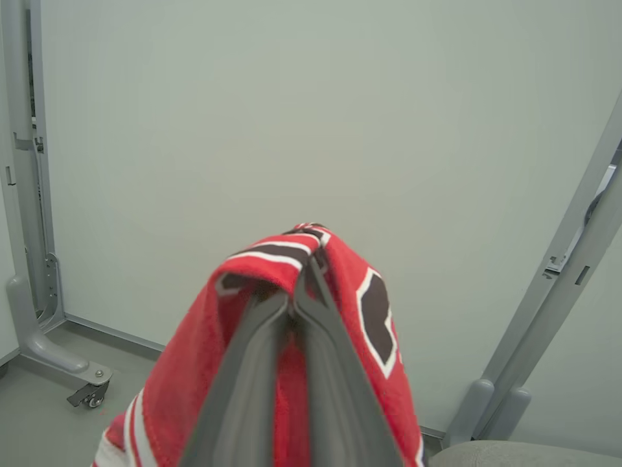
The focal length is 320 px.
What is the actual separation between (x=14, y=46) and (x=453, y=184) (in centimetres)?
76.5

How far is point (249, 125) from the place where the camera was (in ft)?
1.758

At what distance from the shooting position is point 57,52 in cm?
52.4

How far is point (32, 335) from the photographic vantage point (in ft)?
1.960

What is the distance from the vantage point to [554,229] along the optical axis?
53.8cm

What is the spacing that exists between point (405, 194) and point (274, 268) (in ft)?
1.610

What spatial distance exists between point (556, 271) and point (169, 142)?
0.709 m

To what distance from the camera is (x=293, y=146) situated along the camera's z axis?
0.540 metres

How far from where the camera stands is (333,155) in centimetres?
53.8

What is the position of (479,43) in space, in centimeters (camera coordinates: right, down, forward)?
(23.7, -26.7, 46.0)

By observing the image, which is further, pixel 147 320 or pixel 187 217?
pixel 147 320

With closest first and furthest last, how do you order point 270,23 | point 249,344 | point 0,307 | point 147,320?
point 249,344
point 270,23
point 0,307
point 147,320

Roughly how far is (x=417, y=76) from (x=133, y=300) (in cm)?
71.8

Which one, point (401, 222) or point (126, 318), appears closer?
point (401, 222)

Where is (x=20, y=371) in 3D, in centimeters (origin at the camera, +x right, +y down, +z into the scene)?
(-66.1, 31.6, 64.1)

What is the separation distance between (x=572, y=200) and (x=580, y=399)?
0.392 metres

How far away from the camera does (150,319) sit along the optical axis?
70.2 centimetres

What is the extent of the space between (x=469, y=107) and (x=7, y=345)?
0.953 meters

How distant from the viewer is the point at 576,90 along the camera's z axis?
46.8cm

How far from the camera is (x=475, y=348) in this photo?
618 mm

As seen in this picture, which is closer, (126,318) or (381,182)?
(381,182)

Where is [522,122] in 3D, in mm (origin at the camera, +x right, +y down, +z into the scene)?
(312, -164, 491)

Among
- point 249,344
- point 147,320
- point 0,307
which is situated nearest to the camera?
point 249,344
